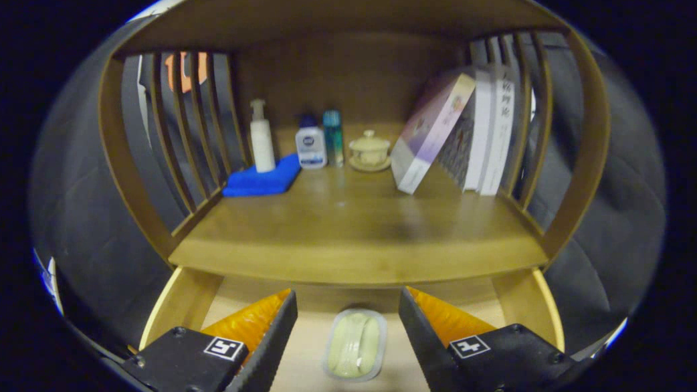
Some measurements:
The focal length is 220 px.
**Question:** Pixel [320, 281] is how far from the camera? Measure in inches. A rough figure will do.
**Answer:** Roughly 8 inches.

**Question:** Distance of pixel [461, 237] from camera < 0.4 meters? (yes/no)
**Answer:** yes

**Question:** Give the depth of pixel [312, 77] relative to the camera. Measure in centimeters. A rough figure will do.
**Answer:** Its depth is about 39 centimeters.

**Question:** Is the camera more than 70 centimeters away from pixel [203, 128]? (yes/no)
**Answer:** no

